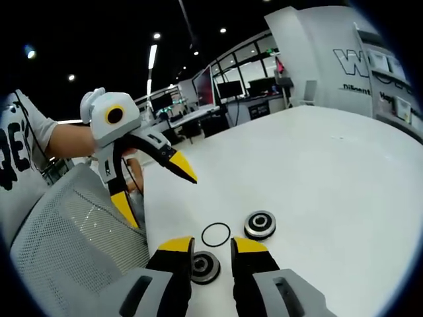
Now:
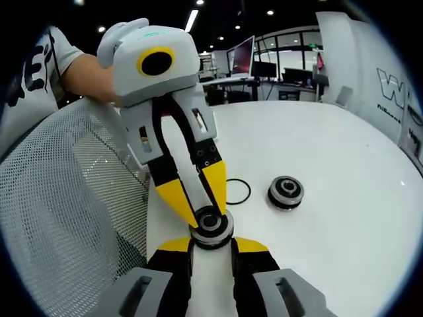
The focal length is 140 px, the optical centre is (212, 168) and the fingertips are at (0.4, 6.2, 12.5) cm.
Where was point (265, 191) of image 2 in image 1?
[241, 228]
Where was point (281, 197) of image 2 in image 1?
[255, 232]
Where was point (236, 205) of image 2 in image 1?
[218, 246]
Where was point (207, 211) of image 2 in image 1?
[194, 257]
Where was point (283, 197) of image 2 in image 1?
[257, 232]
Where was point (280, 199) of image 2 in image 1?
[255, 234]
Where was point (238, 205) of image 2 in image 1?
[221, 246]
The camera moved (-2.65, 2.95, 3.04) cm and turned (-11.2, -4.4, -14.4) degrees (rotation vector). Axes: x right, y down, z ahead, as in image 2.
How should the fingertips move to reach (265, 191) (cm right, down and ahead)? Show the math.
In image 1: (241, 228)
Lens distortion: small
Corrected for the turn = (241, 228) rotated by (11.2, 4.4, 14.4) degrees = (238, 205)
Parallax in x = 238 − 265 = -27 px
Pixels from centre = 238 − 212 = 26 px
Depth = (focal length × move right − pixels from centre × move ahead) / parallax = (140 × (-2.65) − 26 × 3.04) / (-27) = (-371 − 79.04) / (-27) = -450.04 / (-27) = 16.7 cm
Right of the camera ≈ 6.7 cm
Down from the camera ≈ 2.9 cm
Offset = (right, down, depth) − fingertips = (6.7, 2.9, 16.7) − (0.4, 6.2, 12.5) = (6.3, -3.3, 4.2) cm
Would the fingertips close on that exact spot? no
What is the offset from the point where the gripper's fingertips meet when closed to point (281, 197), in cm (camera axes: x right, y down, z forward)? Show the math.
In image 1: (255, 232)
Lens distortion: too large to triangulate
Depth by eye ≈ 13.3 cm
Right of the camera ≈ 7.2 cm
Down from the camera ≈ 3.0 cm
Offset = (right, down, depth) − fingertips = (7.2, 3.0, 13.3) − (0.4, 6.2, 12.5) = (6.8, -3.2, 0.8) cm
Would the fingertips close on that exact spot? no
